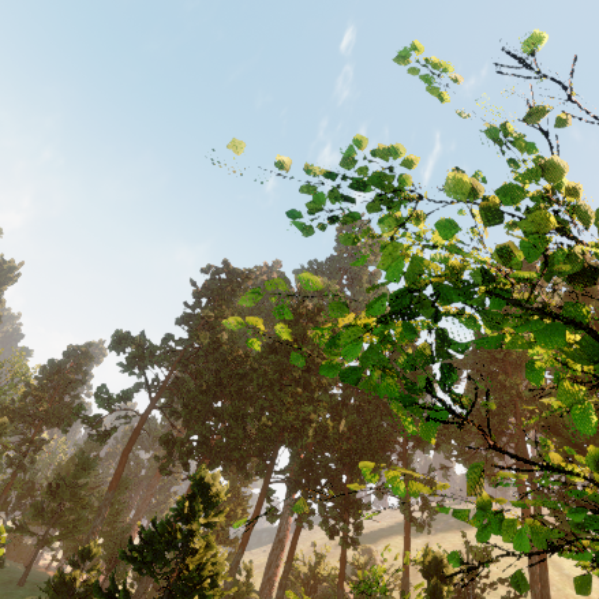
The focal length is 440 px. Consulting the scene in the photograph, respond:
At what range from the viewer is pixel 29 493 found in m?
55.9

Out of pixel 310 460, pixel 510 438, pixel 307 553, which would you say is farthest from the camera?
pixel 307 553

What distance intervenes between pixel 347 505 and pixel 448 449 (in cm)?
1551

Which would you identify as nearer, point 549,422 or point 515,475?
point 515,475

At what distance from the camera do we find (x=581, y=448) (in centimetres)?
2930

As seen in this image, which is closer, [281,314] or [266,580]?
[281,314]

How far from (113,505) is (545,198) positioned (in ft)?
188

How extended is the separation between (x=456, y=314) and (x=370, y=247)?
67.3 metres

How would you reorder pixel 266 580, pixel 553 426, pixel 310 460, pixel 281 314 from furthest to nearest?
pixel 266 580 > pixel 310 460 > pixel 553 426 > pixel 281 314

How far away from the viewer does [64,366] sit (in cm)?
5955

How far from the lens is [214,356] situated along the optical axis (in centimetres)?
4918

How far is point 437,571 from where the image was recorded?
759 inches

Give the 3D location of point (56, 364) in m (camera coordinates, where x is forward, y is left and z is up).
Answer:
(58.61, 30.55, -8.22)

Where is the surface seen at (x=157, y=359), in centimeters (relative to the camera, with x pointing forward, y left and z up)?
(4774, 1474, -626)

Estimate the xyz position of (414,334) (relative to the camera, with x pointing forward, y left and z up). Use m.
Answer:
(3.85, -1.04, -0.31)

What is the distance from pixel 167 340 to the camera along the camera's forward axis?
49608 millimetres

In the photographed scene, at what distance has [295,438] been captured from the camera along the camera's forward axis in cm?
3704

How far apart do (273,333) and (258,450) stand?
32.5 meters

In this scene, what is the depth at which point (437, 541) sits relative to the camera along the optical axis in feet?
233

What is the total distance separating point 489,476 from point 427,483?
5.78 metres

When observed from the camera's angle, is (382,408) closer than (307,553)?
Yes

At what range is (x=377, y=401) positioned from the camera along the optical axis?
4053 cm

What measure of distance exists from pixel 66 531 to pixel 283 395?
25336 mm
